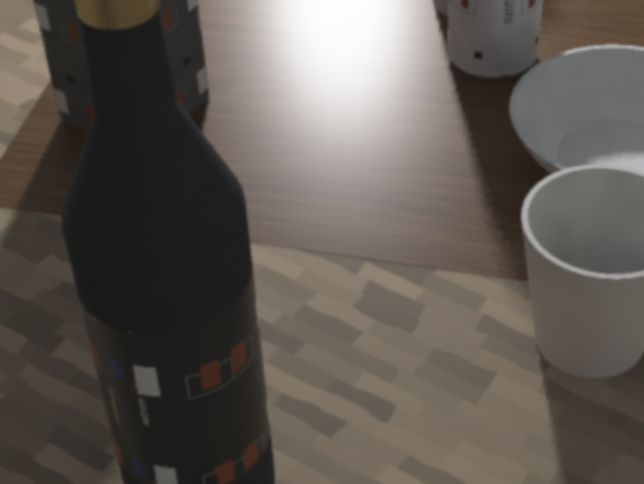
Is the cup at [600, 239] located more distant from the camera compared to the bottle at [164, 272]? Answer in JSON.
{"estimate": true}
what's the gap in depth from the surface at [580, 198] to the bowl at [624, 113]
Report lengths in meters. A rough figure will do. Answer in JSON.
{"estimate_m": 0.15}
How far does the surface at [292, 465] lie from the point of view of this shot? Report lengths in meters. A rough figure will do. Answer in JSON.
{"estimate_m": 0.69}
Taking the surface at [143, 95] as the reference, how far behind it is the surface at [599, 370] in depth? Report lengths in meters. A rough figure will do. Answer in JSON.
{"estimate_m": 0.22}
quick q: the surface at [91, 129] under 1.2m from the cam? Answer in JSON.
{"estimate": true}
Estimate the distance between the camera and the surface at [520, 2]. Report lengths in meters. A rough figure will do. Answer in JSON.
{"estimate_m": 0.88}
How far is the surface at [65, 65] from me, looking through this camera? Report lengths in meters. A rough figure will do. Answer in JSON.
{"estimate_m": 0.87}
